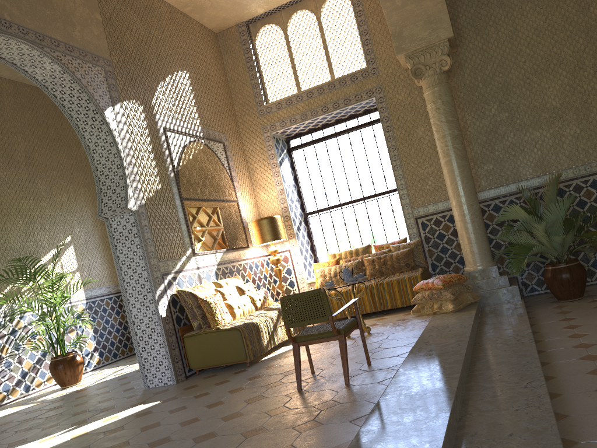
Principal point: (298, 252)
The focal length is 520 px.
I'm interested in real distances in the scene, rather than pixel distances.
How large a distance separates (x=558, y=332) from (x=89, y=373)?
11.3m

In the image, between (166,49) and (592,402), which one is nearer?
(592,402)

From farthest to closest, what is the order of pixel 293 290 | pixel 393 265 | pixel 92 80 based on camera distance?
pixel 293 290 → pixel 393 265 → pixel 92 80

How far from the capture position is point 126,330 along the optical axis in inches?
607

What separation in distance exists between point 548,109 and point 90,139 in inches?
366

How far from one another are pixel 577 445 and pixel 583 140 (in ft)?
28.2

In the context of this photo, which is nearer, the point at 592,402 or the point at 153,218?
the point at 592,402

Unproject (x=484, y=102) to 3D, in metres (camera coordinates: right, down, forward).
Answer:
(4.14, -3.34, 11.46)

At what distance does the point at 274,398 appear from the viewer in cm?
643

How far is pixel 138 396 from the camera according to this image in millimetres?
8706

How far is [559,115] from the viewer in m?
11.0

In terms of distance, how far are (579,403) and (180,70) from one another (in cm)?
1012

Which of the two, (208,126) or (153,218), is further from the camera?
(208,126)

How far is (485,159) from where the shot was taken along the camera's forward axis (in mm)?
11547

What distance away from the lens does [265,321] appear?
9.67 m

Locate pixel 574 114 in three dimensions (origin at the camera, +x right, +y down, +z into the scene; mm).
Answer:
(5804, -2917, 10853)

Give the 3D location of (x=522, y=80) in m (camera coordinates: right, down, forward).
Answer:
(4.85, -3.72, 11.16)

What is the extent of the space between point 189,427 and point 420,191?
321 inches

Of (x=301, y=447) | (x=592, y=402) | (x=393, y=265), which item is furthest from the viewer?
(x=393, y=265)

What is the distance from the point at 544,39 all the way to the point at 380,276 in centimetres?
614

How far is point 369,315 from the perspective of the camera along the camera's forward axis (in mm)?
11747

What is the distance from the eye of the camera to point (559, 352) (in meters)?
6.76

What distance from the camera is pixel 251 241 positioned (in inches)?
507
